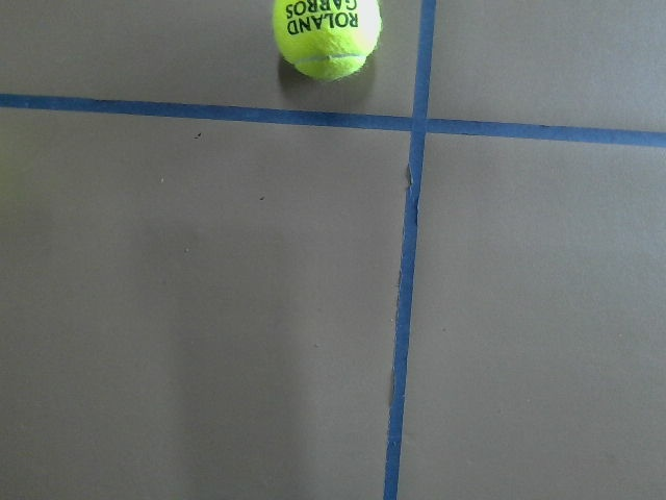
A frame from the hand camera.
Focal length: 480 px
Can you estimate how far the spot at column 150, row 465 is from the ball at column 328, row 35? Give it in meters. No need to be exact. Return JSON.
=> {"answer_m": 0.33}
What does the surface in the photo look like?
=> It is a flat, greyish-brown surface crossed by blue lines.
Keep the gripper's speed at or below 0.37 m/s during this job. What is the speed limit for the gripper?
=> 0.37 m/s
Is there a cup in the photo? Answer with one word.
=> No
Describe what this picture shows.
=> A yellow-green tennis ball with black lettering sits near the top edge of a plain greyish-brown surface marked with crossing blue lines.
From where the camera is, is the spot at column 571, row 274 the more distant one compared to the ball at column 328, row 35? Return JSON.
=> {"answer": true}
